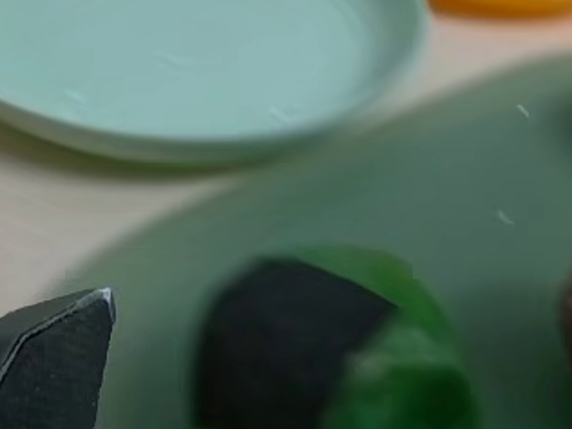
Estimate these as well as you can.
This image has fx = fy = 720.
<question>Find how much deeper pixel (382,57) is than pixel (292,346) in this image.</question>
<answer>approximately 164 millimeters</answer>
<question>Find how much deeper pixel (371,319) is than pixel (62,424) in this image.</question>
<answer>approximately 42 millimeters</answer>
<question>Find how much deeper pixel (270,151) is than pixel (192,422) in this image.</question>
<answer>approximately 112 millimeters</answer>
<question>Checking: how far is pixel (382,57) from pixel (371,319)?</question>
<answer>approximately 180 millimeters</answer>
<question>Need depth of pixel (332,66) from the camera.</question>
<answer>approximately 283 millimeters</answer>
<question>How distant is pixel (192,422) from pixel (270,151)?</question>
<answer>approximately 126 millimeters</answer>
